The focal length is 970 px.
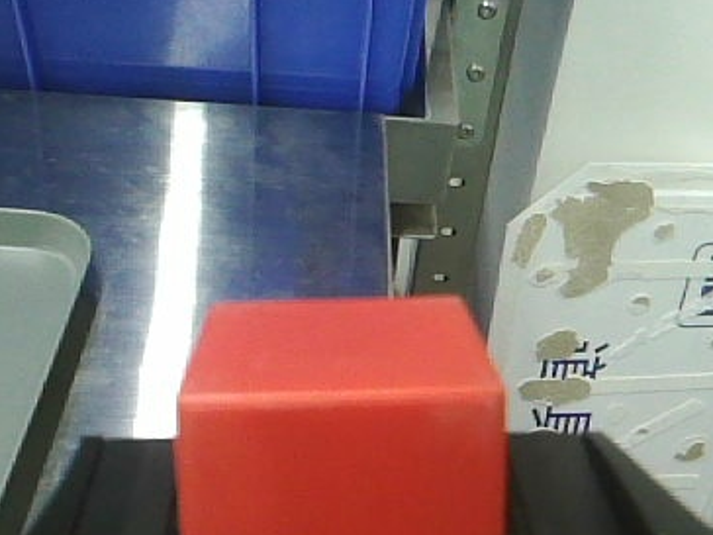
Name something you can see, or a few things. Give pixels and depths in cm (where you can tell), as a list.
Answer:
- steel post [469, 95]
- white panel [674, 310]: 94.7 cm
- red block [341, 486]: 9.7 cm

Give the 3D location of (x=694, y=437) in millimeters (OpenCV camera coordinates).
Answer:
(358, 181, 1045)

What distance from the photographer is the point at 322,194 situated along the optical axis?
506 millimetres

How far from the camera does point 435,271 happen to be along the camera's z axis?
833 millimetres

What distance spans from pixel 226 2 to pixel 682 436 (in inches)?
28.70

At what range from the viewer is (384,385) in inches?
3.84

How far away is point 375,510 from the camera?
0.323ft

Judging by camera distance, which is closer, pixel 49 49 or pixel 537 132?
pixel 49 49

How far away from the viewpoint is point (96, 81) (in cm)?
58.3

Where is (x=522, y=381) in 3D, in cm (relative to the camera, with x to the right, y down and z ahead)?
(16.6, 11.4, 97.6)

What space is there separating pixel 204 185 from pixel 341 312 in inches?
15.45

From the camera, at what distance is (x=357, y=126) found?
0.566m

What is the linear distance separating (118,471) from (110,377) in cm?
29.2

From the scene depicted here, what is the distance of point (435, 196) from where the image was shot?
2.096 ft

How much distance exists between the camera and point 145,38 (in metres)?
0.561

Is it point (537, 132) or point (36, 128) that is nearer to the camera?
point (36, 128)

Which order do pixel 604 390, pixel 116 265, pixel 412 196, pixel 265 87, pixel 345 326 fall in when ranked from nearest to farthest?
pixel 345 326, pixel 116 265, pixel 265 87, pixel 412 196, pixel 604 390

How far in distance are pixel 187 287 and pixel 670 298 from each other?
24.79 inches
